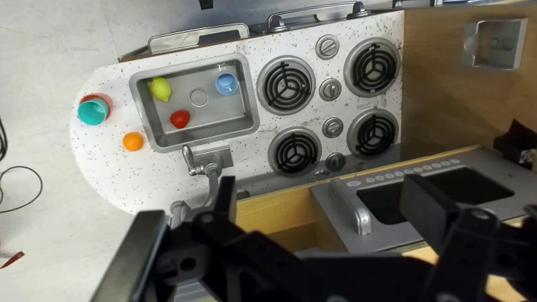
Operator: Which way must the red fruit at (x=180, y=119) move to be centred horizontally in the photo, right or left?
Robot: right
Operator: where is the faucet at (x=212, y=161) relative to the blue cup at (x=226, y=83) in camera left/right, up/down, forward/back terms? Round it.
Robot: 3 centimeters to the left, then 17 centimeters down, then 0 centimeters forward
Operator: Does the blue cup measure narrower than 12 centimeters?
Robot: yes
